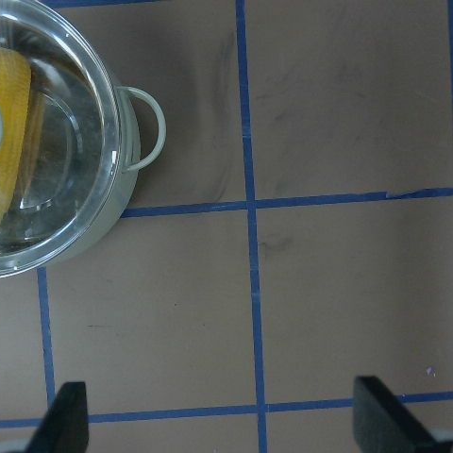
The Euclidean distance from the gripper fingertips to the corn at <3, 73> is 353 mm.
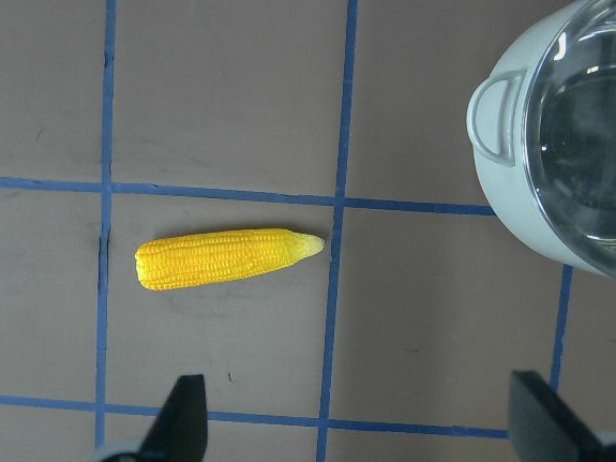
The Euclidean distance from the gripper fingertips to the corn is 332 mm.
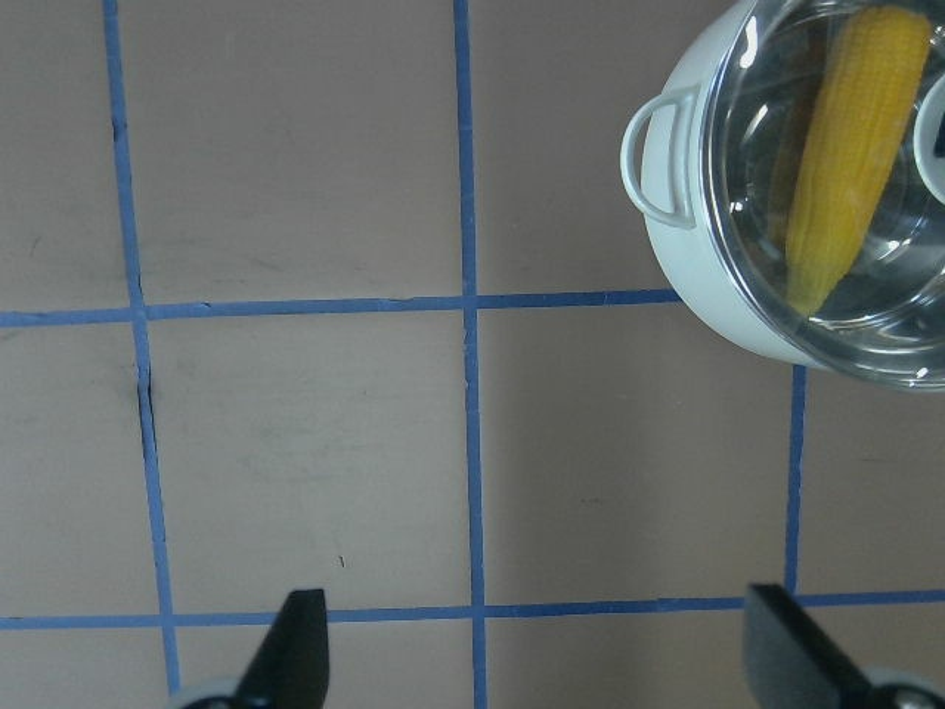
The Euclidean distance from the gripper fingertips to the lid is 352 mm.
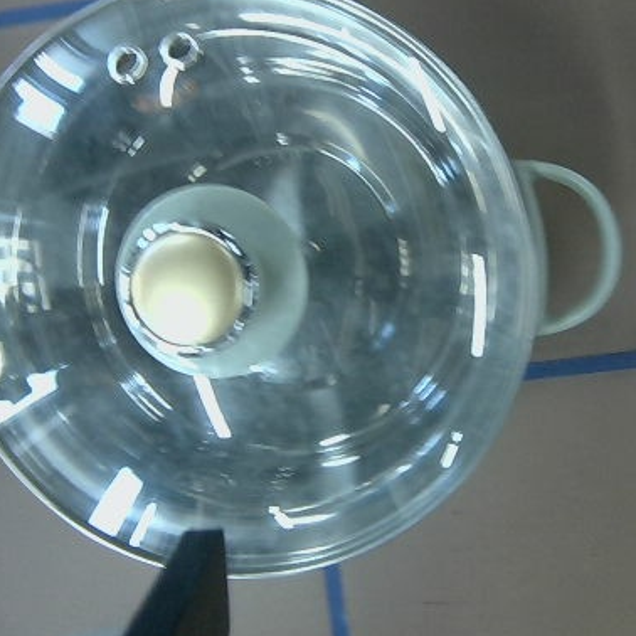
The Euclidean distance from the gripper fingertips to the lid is 131 mm.
